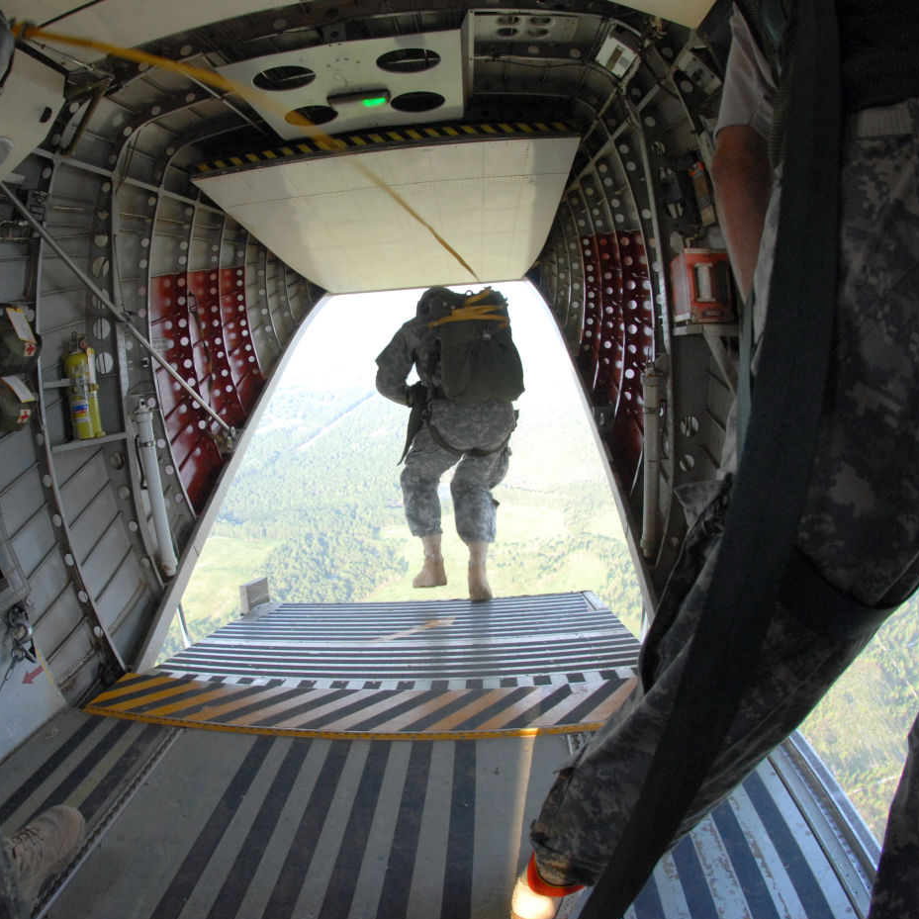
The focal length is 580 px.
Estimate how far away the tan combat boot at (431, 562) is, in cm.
290.0
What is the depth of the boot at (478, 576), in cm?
287.0
